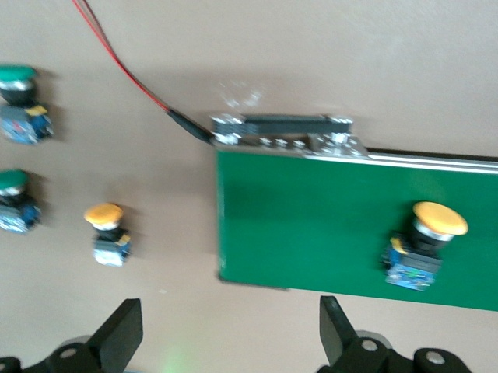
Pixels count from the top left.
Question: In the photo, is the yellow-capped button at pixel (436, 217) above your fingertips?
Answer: yes

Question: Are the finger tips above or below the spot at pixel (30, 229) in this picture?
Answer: below

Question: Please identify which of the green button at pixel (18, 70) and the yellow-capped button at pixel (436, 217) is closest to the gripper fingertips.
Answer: the yellow-capped button

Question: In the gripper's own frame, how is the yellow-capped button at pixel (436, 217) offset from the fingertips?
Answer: right: 16.5 cm, up: 3.2 cm and forward: 8.9 cm

